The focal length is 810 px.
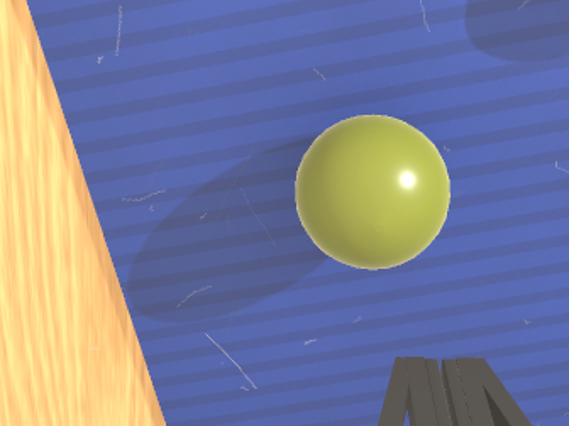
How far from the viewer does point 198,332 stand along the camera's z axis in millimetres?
266

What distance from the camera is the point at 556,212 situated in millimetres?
245

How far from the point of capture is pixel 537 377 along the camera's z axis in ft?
0.898

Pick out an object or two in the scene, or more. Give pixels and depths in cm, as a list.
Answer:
- ball [373, 191]: 19.9 cm

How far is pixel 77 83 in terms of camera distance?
0.228 m

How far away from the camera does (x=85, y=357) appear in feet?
0.901

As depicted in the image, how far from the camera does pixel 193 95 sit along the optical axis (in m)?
0.229

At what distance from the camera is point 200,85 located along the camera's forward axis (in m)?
0.228

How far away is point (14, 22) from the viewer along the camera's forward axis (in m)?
0.223
